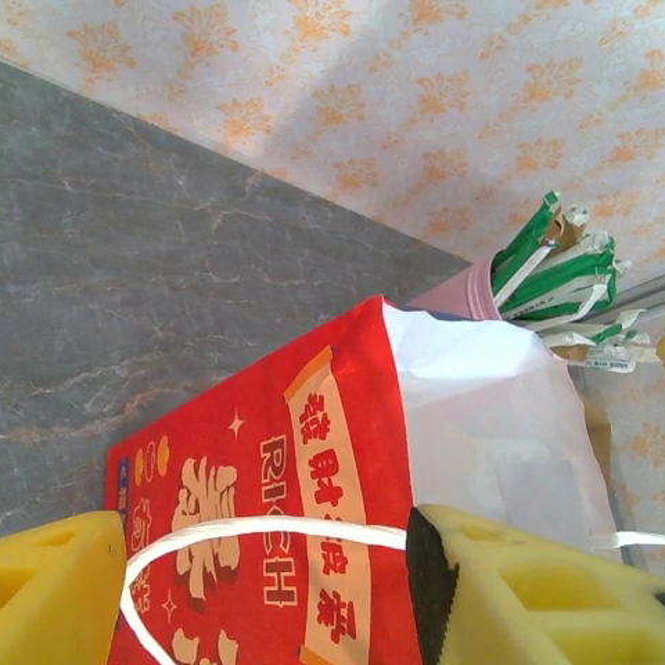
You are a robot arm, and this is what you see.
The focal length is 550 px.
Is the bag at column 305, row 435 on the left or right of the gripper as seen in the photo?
Right, as far as I can tell.
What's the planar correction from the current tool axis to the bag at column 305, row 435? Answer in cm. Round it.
Go 1 cm to the right and 4 cm down.
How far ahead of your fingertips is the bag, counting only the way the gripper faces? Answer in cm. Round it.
Approx. 9 cm.
